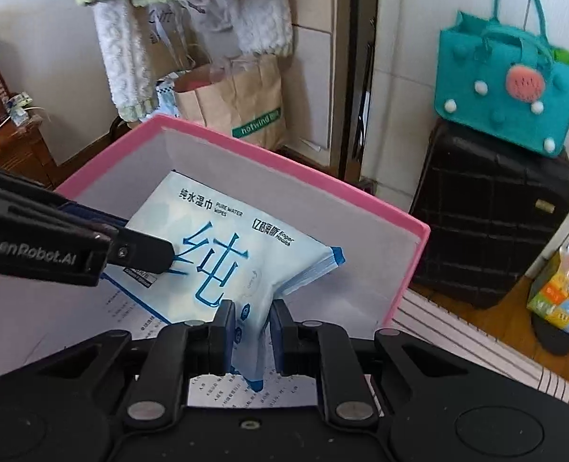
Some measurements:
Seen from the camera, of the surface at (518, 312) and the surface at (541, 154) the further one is the surface at (518, 312).
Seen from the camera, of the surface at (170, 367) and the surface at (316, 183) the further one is the surface at (316, 183).
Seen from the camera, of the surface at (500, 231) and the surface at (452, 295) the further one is the surface at (452, 295).
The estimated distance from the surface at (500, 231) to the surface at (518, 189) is 0.12 meters.
